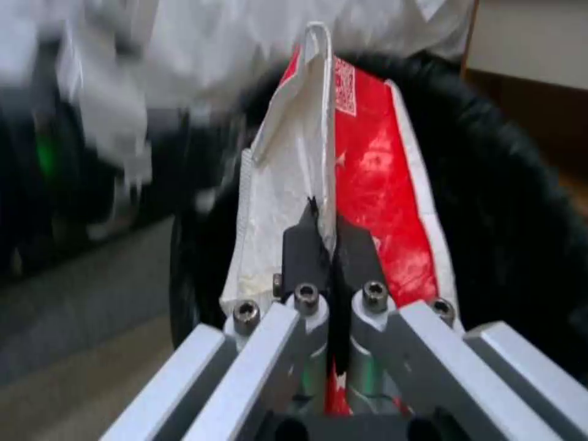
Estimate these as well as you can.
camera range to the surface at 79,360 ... 57 centimetres
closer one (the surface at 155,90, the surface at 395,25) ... the surface at 155,90
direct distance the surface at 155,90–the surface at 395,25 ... 53 centimetres
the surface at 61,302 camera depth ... 52 centimetres
